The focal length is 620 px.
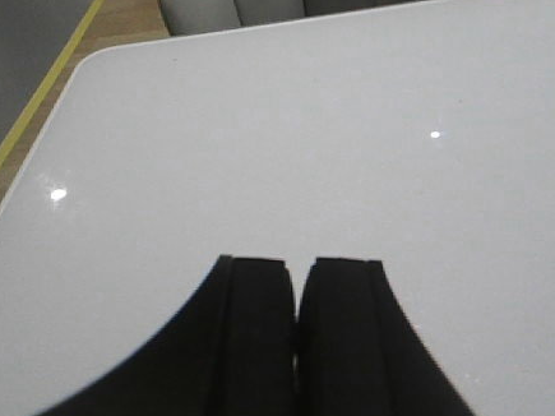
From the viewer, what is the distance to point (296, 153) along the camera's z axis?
62.0 centimetres

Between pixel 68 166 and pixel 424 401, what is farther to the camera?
pixel 68 166

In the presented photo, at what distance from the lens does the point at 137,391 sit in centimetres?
7.8

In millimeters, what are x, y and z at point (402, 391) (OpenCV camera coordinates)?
(16, 23, 82)

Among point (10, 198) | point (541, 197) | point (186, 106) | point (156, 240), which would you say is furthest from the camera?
point (186, 106)

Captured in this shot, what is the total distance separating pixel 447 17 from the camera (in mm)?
763

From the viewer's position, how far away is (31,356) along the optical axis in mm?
496

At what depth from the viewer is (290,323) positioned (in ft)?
0.324

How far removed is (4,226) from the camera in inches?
24.45

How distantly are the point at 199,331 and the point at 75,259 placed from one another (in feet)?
1.650

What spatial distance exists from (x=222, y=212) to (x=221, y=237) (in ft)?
0.106

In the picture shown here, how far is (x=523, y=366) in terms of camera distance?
408 millimetres

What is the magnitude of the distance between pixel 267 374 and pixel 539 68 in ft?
2.132

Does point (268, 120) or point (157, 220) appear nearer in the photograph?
point (157, 220)

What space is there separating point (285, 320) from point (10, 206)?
1.994ft

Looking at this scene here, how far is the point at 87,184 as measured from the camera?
2.125ft

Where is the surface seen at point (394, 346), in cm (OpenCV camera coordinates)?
(1.7, 2.0, 9.2)

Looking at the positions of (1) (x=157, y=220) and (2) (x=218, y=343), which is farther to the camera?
(1) (x=157, y=220)

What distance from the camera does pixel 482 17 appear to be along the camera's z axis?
746 mm

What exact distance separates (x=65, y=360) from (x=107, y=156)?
0.256 m

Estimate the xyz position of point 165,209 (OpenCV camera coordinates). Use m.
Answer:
(-0.105, 0.001, 0.594)

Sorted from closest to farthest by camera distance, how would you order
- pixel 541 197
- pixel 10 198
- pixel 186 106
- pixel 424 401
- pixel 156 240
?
pixel 424 401 < pixel 541 197 < pixel 156 240 < pixel 10 198 < pixel 186 106

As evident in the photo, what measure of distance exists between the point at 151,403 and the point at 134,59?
0.809m
